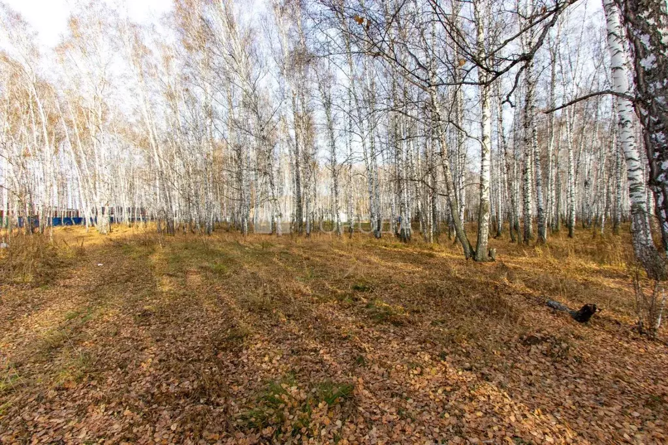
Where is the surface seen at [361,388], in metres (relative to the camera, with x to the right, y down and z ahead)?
(0.25, 1.54, 2.60)

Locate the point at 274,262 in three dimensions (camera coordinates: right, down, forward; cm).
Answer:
(-171, 115, 806)

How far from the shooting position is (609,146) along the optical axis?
17266 mm

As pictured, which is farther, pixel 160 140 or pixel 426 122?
pixel 160 140

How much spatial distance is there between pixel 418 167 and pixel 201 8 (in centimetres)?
1358

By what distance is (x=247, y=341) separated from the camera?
3.52 m

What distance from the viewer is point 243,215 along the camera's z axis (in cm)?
1586

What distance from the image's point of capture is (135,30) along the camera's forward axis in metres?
16.1

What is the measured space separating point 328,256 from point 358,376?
20.4 ft

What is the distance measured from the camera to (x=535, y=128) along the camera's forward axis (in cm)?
1127

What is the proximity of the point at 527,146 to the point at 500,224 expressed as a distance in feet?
19.4

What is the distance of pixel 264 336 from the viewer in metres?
3.66

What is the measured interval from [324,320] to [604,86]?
18297 millimetres

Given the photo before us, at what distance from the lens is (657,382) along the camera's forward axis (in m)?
2.54

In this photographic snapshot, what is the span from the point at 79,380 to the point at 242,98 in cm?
1469

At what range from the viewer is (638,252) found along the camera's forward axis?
20.0ft

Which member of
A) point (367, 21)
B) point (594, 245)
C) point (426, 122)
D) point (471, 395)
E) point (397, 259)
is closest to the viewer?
point (471, 395)

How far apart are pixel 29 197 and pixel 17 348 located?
1185 centimetres

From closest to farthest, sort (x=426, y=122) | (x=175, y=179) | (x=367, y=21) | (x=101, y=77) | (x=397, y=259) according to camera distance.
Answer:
1. (x=367, y=21)
2. (x=426, y=122)
3. (x=397, y=259)
4. (x=101, y=77)
5. (x=175, y=179)

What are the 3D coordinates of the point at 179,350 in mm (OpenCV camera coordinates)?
(-1854, 1537, 3363)

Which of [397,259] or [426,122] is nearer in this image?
[426,122]

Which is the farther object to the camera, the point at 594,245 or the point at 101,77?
the point at 101,77

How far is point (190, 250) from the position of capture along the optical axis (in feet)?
33.8
